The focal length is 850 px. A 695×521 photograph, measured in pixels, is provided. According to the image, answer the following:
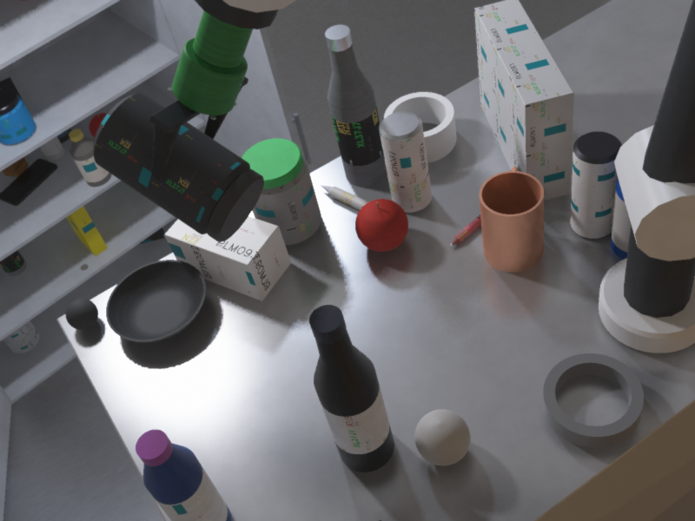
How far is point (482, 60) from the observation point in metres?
1.147

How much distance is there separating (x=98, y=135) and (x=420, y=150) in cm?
42.2

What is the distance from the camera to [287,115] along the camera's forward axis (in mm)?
1774

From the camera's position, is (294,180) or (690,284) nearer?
(690,284)

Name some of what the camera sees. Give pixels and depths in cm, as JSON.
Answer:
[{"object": "bottle", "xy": [179, 480], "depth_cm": 77.9}, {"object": "marker", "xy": [345, 196], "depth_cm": 114.4}, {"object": "can", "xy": [406, 160], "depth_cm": 104.9}, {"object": "ball", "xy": [82, 313], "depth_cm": 106.0}]

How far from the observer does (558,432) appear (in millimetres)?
882

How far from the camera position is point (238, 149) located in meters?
2.100

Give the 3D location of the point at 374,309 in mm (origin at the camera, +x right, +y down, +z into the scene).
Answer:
(33, 59, 1030)

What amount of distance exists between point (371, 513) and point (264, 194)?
0.404 metres

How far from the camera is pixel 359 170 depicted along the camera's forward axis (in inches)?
45.18

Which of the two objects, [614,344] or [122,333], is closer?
[614,344]

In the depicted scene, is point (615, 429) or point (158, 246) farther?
point (158, 246)

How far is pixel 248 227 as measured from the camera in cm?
105.6

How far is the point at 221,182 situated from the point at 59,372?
1.648m

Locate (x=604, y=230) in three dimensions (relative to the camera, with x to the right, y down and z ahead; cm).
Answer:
(31.0, -3.6, 102.8)

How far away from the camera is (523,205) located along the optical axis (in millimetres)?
1037

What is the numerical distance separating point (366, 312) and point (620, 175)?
34.5 centimetres

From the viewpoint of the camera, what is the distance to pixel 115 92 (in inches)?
76.35
